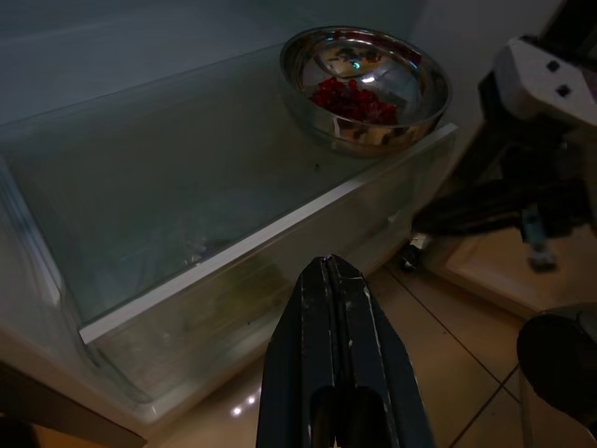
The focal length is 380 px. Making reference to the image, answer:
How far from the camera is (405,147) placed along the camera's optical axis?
1.226 feet

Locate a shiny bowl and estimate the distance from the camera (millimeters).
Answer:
(366, 86), 423 millimeters

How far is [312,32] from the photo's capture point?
0.409 m

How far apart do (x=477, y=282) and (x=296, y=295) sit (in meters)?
0.654

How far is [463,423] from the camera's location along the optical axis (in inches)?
23.35

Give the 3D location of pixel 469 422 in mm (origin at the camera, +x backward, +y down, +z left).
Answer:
(-594, 316, -266)

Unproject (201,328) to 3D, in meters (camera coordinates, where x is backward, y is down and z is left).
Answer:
(-0.401, 0.113, 0.105)

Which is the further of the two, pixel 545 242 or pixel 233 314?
pixel 233 314

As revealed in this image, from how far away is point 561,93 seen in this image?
180mm

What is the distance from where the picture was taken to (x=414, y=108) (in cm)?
40.0

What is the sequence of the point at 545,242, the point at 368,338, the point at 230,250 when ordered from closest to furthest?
the point at 368,338 → the point at 545,242 → the point at 230,250

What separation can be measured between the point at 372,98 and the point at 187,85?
24.5 cm

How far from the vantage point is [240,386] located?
1.929 ft

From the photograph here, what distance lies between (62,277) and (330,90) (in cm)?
31.0

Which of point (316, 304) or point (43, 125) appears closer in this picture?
point (316, 304)

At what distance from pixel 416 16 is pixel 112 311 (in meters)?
0.439

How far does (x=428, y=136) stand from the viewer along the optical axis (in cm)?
44.9

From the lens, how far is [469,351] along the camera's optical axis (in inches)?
26.29
